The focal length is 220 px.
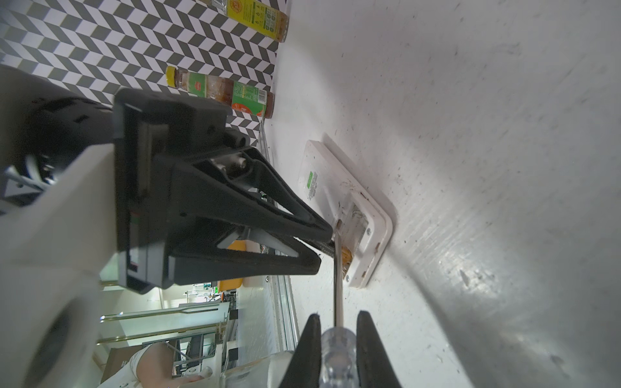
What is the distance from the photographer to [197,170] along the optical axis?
10.0 cm

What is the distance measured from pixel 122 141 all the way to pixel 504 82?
0.505ft

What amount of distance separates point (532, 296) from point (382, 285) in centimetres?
7.4

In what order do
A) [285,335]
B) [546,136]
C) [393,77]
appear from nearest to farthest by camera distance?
[546,136] → [393,77] → [285,335]

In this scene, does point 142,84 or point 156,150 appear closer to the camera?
point 156,150

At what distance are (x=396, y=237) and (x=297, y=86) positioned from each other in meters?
0.306

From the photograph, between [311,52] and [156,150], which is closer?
[156,150]

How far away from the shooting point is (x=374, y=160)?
14.8 centimetres

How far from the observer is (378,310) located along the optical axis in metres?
0.133

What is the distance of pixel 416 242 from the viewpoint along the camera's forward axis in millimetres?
112

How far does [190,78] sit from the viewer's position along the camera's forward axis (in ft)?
1.411

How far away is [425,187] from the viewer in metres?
0.109

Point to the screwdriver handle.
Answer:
(337,353)

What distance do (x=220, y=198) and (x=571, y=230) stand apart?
0.130m

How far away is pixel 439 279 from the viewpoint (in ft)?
0.325

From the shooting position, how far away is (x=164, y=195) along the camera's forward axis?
9.7 centimetres

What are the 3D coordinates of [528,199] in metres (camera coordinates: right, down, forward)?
(0.066, -0.002, 0.073)

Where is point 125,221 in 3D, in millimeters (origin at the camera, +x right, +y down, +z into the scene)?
(-99, 8, 103)
